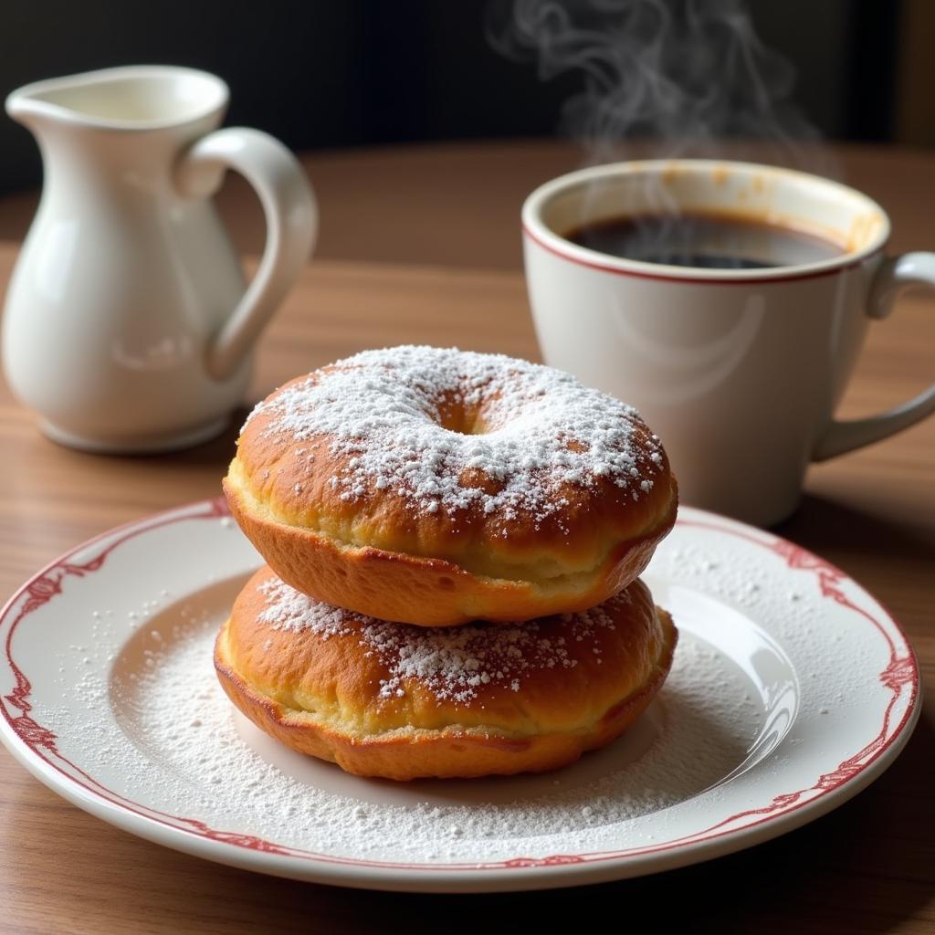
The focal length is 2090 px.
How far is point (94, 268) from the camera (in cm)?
54.4
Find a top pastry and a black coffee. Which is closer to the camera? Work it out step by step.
Top pastry: at (449, 489), depth ≈ 38.0 cm
Black coffee: at (703, 240), depth ≈ 55.6 cm
Compare the depths: 38.0 < 55.6
Answer: top pastry
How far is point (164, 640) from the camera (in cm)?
44.5
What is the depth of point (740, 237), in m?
0.554
